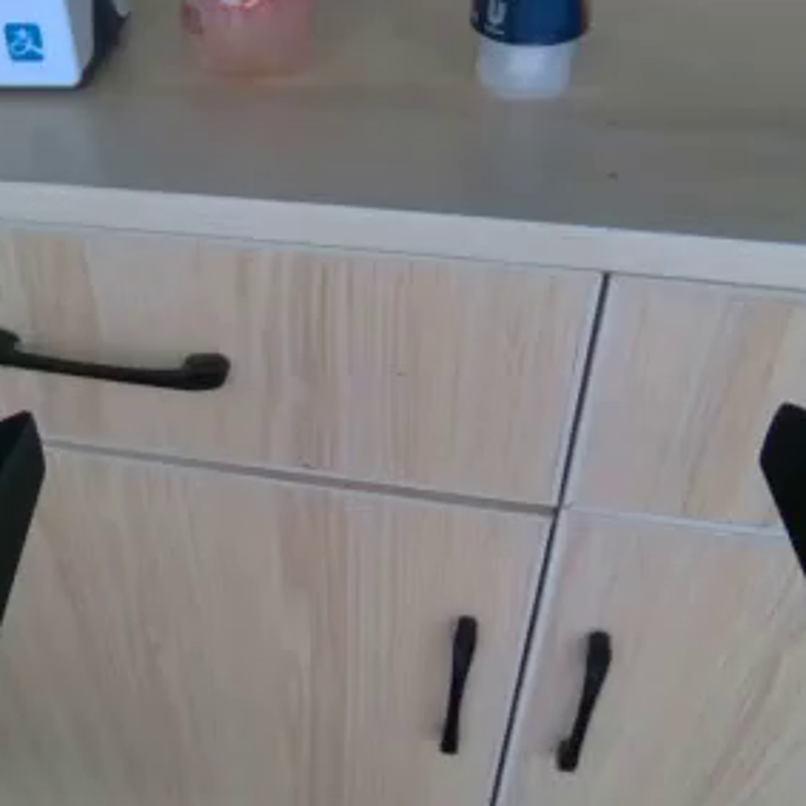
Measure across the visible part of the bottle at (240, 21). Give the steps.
Physical size ≈ 6.3 cm
Opposite edges: (183, 21), (311, 21)
Size in the image = 311 - 183 = 128 px
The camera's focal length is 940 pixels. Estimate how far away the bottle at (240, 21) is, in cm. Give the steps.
Depth = focal length · physical size / size in the image = 940 · 6.3 / 128 = 46.3 cm
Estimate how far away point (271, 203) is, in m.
0.37
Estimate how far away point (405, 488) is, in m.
0.45
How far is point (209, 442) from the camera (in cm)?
45.7
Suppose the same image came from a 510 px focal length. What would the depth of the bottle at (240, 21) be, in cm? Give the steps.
Depth = focal length · physical size / size in the image = 510 · 6.3 / 128 = 25.1 cm
